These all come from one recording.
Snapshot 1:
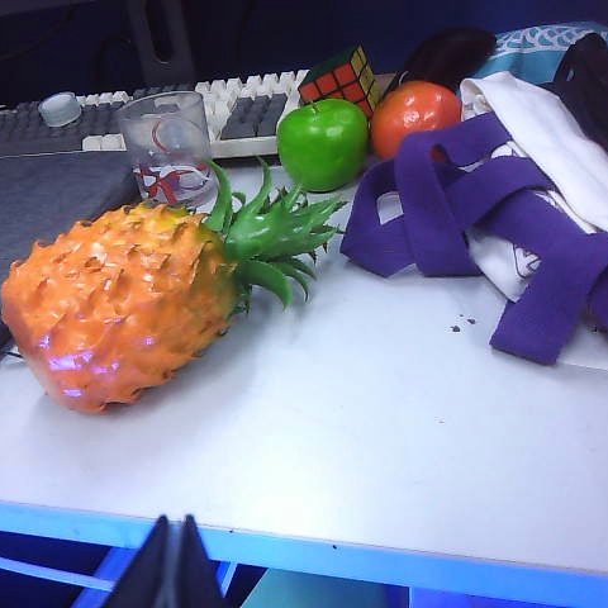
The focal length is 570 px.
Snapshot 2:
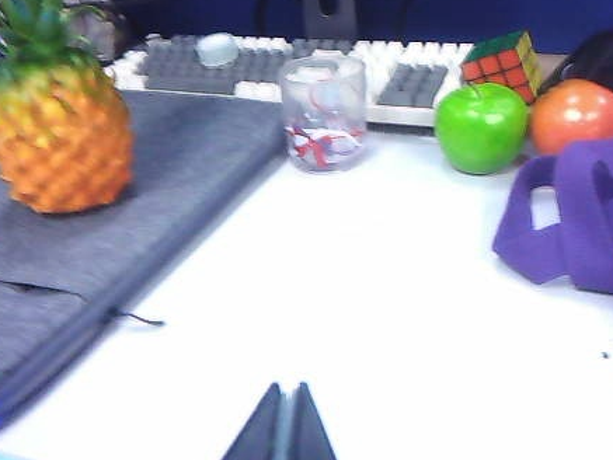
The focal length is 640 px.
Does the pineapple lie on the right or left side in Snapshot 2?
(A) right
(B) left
B
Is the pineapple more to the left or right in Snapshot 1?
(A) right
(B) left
B
